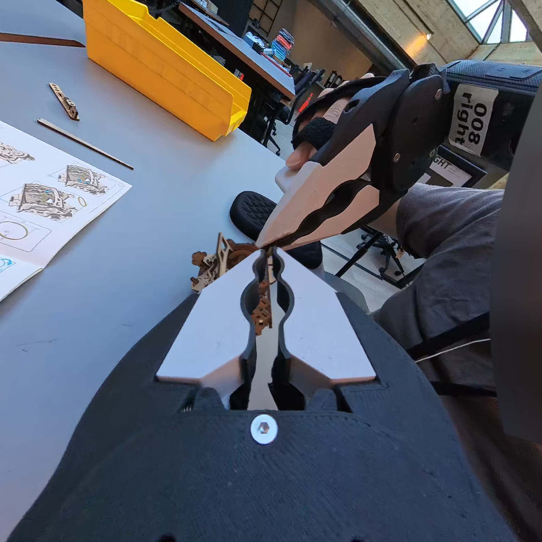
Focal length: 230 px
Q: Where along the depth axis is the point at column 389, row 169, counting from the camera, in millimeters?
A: 164
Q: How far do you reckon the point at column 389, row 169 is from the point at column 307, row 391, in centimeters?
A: 16.2
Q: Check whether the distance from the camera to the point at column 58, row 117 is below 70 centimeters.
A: Yes
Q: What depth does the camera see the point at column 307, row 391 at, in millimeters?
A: 71
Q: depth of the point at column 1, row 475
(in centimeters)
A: 11.3
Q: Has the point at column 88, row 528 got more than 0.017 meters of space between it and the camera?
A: Yes
